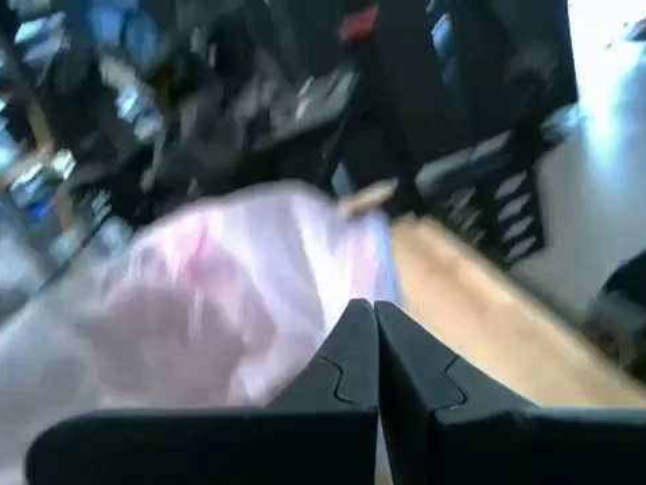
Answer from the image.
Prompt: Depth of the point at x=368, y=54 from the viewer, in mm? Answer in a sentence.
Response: The range from the camera to the point at x=368, y=54 is 634 millimeters.

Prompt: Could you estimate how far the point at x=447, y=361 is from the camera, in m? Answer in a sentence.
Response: From the lens, the point at x=447, y=361 is about 0.070 meters away.

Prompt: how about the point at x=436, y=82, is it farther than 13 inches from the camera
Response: Yes.

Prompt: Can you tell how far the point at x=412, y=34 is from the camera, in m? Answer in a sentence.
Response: In this image, the depth of the point at x=412, y=34 is roughly 0.641 meters.

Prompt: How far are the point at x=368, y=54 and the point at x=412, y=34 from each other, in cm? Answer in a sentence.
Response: The segment joining the point at x=368, y=54 and the point at x=412, y=34 has a length of 7.6 centimeters.

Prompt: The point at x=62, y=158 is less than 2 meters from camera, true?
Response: Yes.

